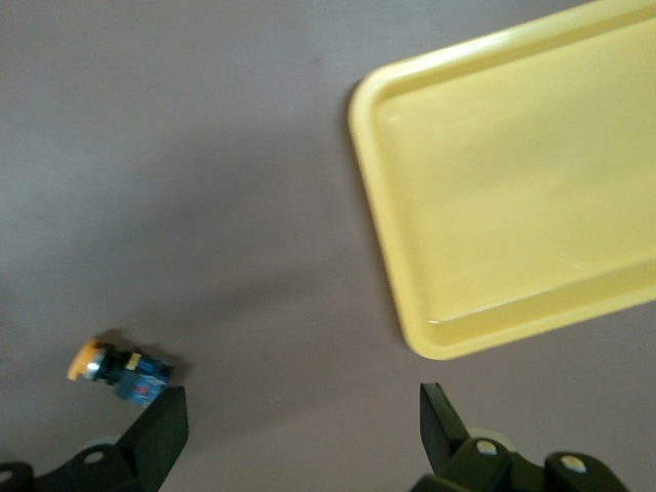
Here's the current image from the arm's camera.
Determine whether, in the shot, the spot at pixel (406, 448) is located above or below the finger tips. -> below
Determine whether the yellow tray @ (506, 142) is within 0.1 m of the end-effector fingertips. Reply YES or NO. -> NO
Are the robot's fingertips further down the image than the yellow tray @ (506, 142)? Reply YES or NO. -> YES
